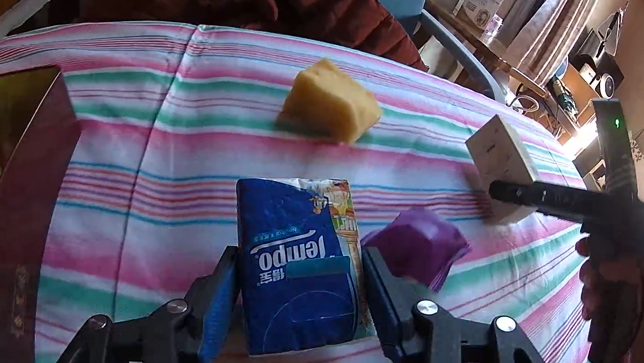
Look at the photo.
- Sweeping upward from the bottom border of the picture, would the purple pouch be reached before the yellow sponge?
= yes
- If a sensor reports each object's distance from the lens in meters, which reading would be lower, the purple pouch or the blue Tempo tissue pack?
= the blue Tempo tissue pack
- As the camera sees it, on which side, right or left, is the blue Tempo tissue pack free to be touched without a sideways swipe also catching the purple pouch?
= left
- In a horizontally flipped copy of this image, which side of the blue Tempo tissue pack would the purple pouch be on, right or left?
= left
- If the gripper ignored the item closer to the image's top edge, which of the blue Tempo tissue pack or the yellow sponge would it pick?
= the blue Tempo tissue pack
